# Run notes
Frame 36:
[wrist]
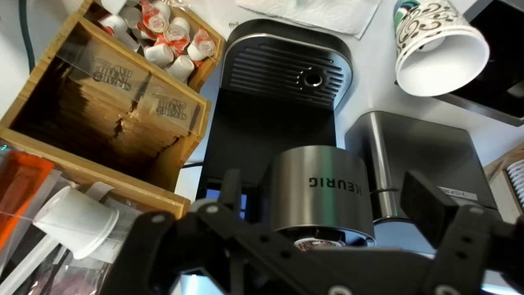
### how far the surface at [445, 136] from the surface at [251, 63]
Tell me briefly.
approx 401 millimeters

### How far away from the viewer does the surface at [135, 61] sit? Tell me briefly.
326 millimeters or so.

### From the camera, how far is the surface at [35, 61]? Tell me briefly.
495 millimeters from the camera.

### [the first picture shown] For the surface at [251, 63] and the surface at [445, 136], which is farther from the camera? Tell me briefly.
the surface at [445, 136]

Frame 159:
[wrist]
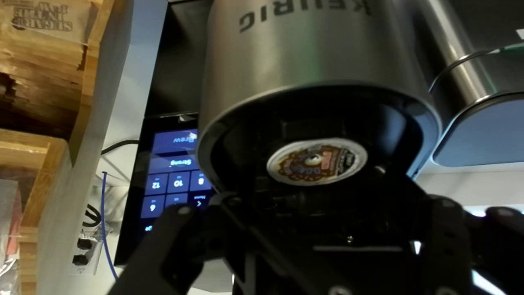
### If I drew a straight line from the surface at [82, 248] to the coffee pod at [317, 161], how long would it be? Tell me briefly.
Best guess: 834 millimeters.

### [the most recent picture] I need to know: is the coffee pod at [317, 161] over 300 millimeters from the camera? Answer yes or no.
no

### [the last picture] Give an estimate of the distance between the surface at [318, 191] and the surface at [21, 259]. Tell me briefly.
~167 millimeters

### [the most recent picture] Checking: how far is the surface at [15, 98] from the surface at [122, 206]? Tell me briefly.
Roughly 649 millimeters in a straight line.

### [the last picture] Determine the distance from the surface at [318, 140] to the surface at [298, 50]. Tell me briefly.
roughly 40 millimeters

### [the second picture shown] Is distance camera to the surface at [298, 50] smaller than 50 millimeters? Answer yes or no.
no

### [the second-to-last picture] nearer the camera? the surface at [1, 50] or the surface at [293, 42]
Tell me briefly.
the surface at [293, 42]

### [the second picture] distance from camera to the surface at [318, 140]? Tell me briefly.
Around 132 millimeters.

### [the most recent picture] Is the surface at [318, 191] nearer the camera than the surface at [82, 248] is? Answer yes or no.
yes

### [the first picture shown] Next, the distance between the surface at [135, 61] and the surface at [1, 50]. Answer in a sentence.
They're about 326 millimeters apart.

